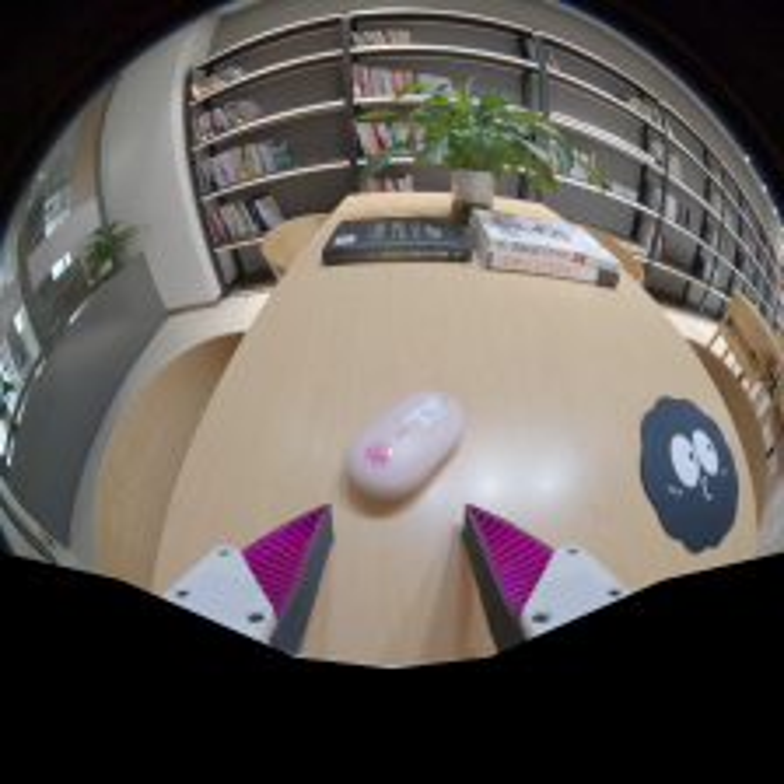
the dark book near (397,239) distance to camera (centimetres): 46.4
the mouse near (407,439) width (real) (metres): 0.056
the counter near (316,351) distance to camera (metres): 0.325
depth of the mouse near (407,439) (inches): 8.2
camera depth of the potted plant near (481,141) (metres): 0.379
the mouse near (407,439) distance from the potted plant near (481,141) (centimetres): 51.9
